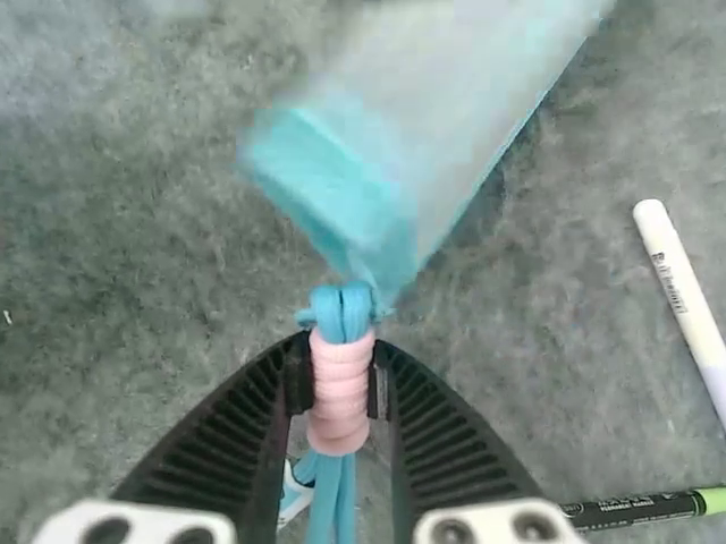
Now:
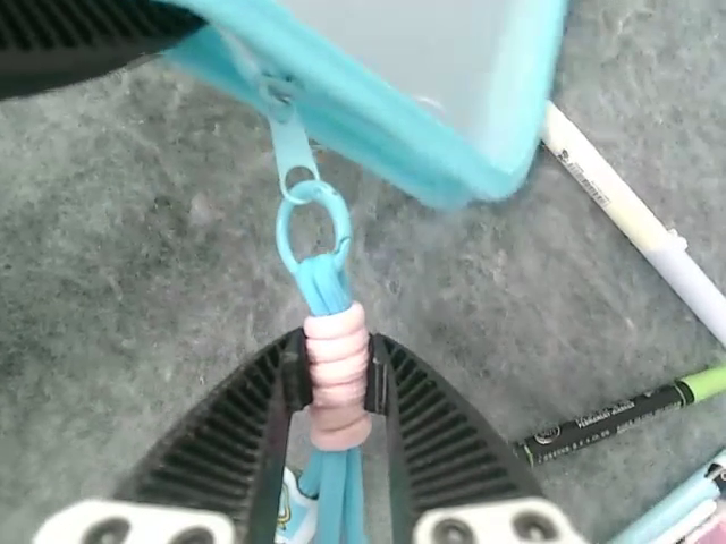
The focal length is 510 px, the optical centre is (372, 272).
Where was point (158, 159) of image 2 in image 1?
hidden
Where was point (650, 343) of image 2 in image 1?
[679, 449]
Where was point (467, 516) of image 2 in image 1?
on the gripper
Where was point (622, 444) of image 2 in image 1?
[628, 536]
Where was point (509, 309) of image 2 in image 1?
[568, 384]
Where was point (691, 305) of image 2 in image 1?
[724, 425]
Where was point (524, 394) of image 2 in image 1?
[559, 466]
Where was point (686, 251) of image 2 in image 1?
out of view
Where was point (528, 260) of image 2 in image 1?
[598, 342]
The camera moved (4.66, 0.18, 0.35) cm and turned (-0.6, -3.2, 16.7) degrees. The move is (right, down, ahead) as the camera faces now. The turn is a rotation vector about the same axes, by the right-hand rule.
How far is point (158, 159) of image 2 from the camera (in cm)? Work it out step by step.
Match in image 1: hidden, so can't triangulate
Depth ≈ 18.6 cm
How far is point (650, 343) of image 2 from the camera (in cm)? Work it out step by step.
Match in image 1: (679, 449)
Lens distortion: small
Without the rotation = (679, 449) rotated by (0.6, 3.2, -16.7) degrees = (757, 347)
Disparity in x = 757 - 650 = 107 px
Pixels from centre = 757 - 372 = 385 px
Depth = (focal length * move right - pixels from centre * move ahead) / disparity = (510 * 4.66 - 385 * 0.35) / 107 = (2376.6 - 134.75) / 107 = 2241.85 / 107 = 21.0 cm
